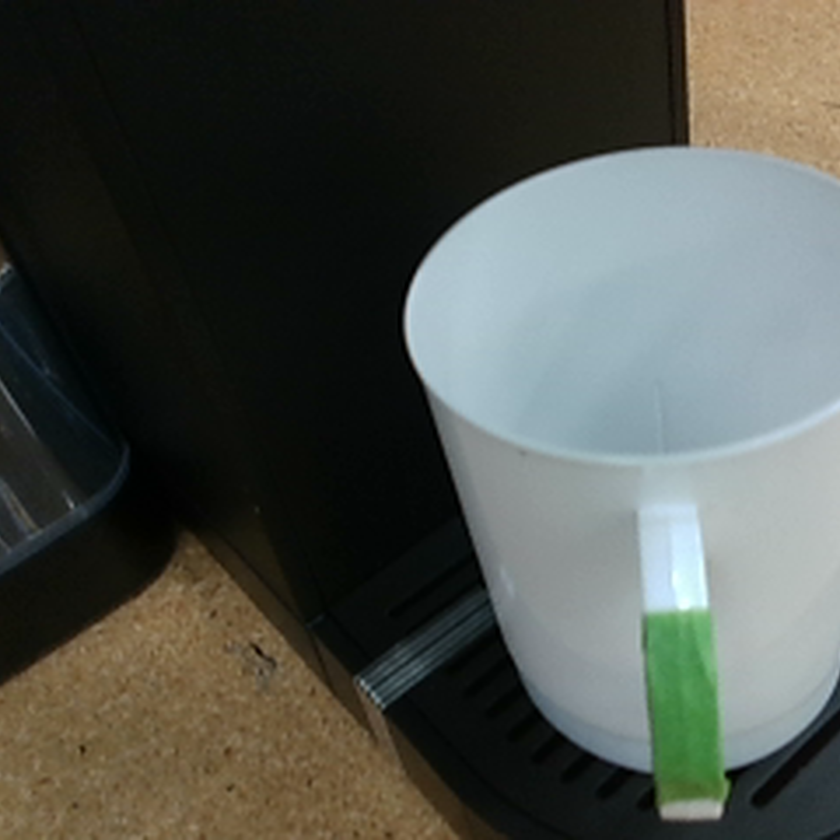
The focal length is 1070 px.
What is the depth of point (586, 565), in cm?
14.8
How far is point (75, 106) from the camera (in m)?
0.15
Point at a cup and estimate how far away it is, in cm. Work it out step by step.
Position in the image: (656, 330)
Opposite edges: (574, 738), (694, 148)
Size in the image = √((694 - 574)² + (738 - 148)²) = 602 px
True size ≈ 10.4 cm
Distance = focal length × true size / size in the image = 1070 × 10.4 / 602 = 18.5 cm
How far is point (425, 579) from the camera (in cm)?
22.6
